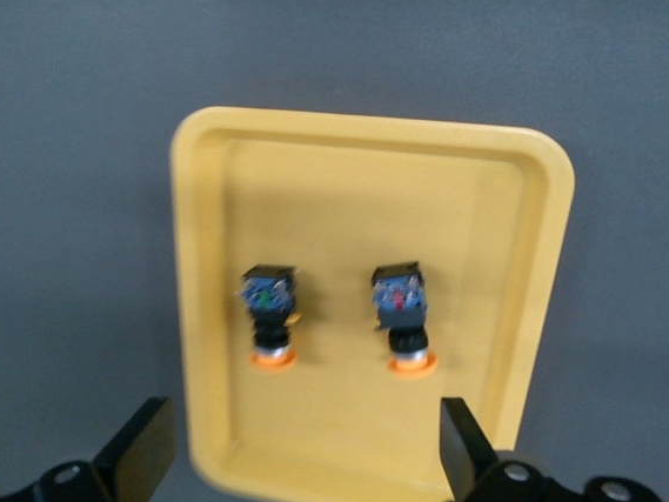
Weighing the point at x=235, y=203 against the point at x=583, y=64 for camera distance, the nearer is the point at x=583, y=64.
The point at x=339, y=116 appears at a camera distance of 11 in.
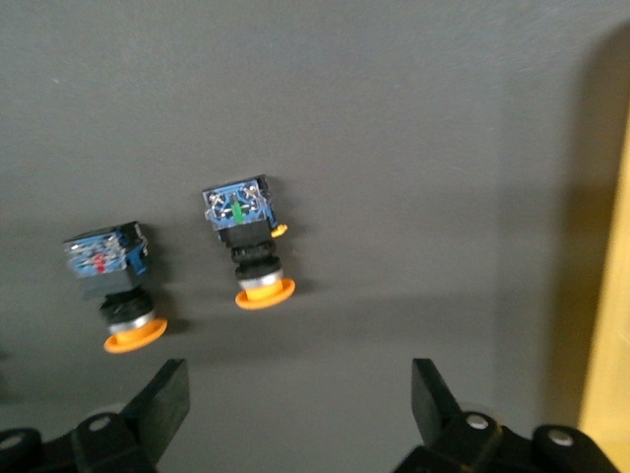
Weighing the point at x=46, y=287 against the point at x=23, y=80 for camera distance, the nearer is the point at x=23, y=80.
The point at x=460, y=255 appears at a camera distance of 10 in.
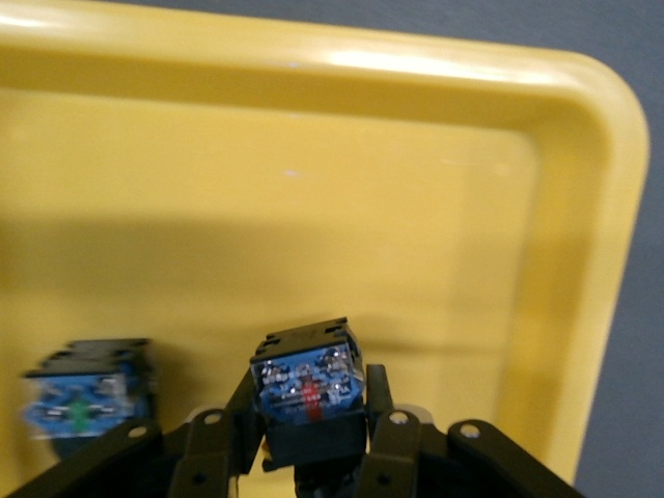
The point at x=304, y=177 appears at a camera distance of 6 in.
